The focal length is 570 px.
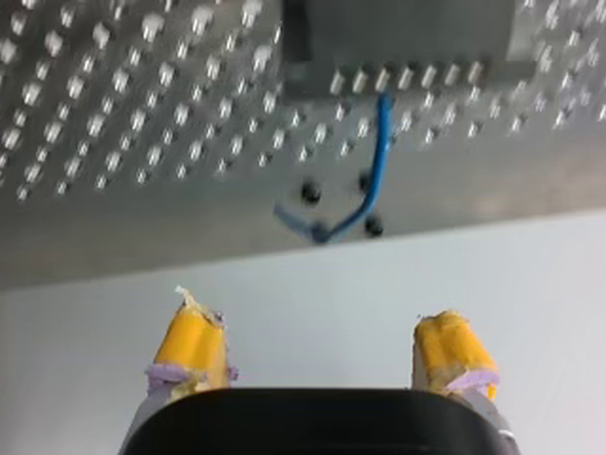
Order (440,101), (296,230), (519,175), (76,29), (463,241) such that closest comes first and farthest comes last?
(76,29)
(440,101)
(519,175)
(296,230)
(463,241)

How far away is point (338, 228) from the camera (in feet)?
0.991

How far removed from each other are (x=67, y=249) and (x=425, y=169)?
0.640ft

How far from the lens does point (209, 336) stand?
4.94 inches

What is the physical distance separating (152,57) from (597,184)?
22.6 cm

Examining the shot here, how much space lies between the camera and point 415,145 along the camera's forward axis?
0.273m

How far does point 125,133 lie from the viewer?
26.4 centimetres

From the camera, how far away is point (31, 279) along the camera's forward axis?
12.92 inches

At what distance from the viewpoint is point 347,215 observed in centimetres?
30.3

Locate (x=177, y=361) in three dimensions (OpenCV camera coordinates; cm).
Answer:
(-2.5, 2.6, 11.2)

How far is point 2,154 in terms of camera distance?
0.270 m

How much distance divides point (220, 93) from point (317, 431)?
19.9cm

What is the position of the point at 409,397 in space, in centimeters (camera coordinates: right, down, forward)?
(1.5, 2.4, 8.1)

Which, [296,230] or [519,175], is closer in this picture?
[519,175]

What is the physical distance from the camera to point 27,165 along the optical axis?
27.5 centimetres

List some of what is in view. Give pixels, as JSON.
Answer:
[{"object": "metal block", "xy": [396, 36]}]

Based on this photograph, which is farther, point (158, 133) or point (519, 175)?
point (519, 175)

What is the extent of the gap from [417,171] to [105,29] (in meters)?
0.154
